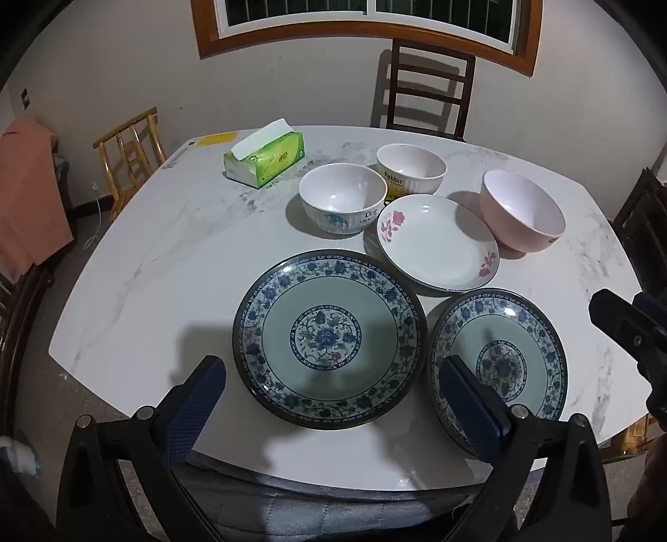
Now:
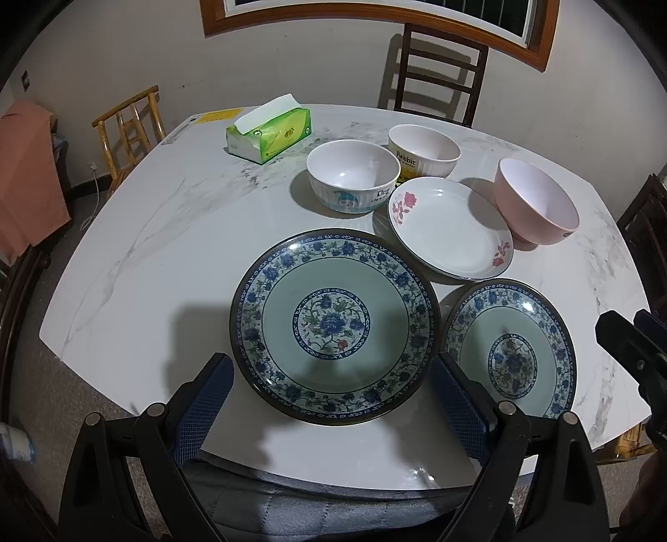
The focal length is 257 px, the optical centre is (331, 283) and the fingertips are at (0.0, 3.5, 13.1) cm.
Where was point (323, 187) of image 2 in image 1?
[314, 211]
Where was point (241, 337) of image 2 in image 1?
[243, 352]
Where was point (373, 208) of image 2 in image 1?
[363, 228]
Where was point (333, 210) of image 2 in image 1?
[325, 231]
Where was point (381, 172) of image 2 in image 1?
[369, 193]
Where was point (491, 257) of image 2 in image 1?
[478, 267]
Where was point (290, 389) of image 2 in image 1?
[288, 397]
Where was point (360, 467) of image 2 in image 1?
[355, 469]
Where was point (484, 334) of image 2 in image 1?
[471, 342]
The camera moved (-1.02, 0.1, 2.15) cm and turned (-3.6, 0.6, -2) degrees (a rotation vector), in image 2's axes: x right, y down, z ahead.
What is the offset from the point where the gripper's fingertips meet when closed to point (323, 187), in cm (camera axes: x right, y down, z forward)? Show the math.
Same point in image 1: (314, 211)
Lens distortion: small
With the camera's turn undone = (314, 211) rotated by (3.6, -0.6, 2) degrees = (314, 193)
Shift in x = 314 - 323 = -9 px, too small to triangulate
Depth by eye ~ 26.6 cm
Right of the camera ~ -0.9 cm
Down from the camera ~ -10.5 cm
Offset = (right, down, depth) - fingertips = (-0.9, -10.5, 26.6) - (0.0, 3.5, 13.1) = (-0.9, -14.0, 13.5) cm
Between the fingers? no
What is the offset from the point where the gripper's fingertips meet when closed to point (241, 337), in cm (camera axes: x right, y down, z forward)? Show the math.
Same point in image 1: (243, 352)
Lens distortion: small
With the camera's turn undone = (243, 352) rotated by (3.6, -0.6, 2) degrees = (239, 332)
Shift in y = 332 - 337 = -5 px, too small to triangulate
Depth by eye ~ 21.8 cm
Right of the camera ~ -8.2 cm
Down from the camera ~ 4.9 cm
Offset = (right, down, depth) - fingertips = (-8.2, 4.9, 21.8) - (0.0, 3.5, 13.1) = (-8.2, 1.4, 8.7) cm
Between the fingers? no
